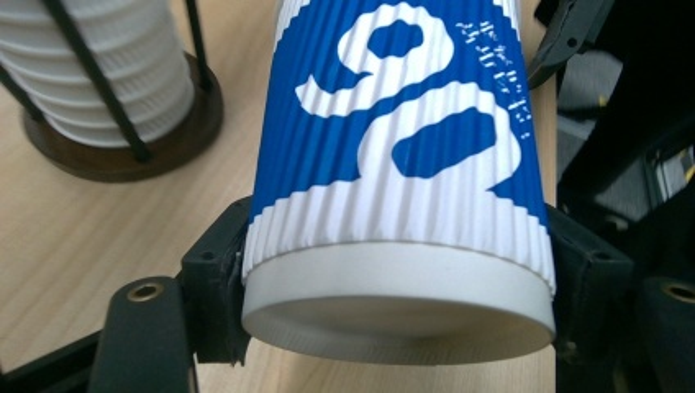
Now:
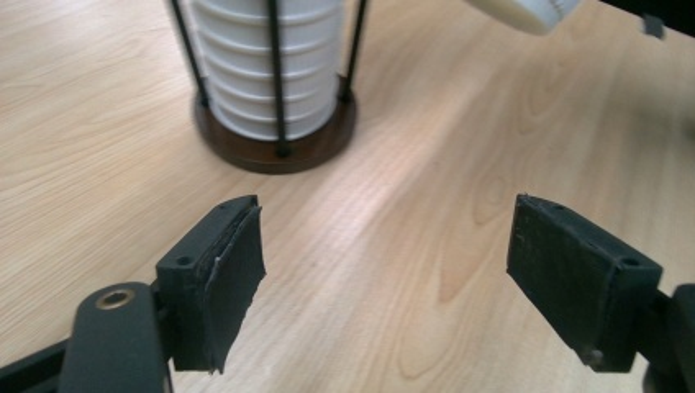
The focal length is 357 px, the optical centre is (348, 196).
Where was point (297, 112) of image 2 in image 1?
[143, 111]
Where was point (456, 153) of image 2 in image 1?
hidden
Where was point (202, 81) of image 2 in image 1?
[25, 95]
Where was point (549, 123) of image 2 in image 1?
hidden
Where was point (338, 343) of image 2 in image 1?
hidden
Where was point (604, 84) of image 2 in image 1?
hidden
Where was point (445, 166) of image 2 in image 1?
hidden
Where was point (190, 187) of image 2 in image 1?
[42, 215]
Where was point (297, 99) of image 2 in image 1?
[138, 98]
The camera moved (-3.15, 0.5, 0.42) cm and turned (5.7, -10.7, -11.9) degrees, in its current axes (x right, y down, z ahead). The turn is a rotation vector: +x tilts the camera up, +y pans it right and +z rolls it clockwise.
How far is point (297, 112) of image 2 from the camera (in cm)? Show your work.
Same point in image 1: (143, 111)
Lens distortion: small
With the camera's turn undone = (143, 111) rotated by (-5.7, 10.7, 11.9) degrees = (243, 123)
Shift in x = 243 − 297 = -54 px
Pixels from centre = 243 − 348 = -105 px
Depth = (focal length × move right − pixels from centre × move ahead) / shift = (357 × (-3.15) − (-105) × 0.42) / (-54) = (-1124.55 − (-44.1)) / (-54) = -1080.45 / (-54) = 20.0 cm
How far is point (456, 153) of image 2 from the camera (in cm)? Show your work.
Same point in image 1: hidden, so can't triangulate
Depth ≈ 24.6 cm
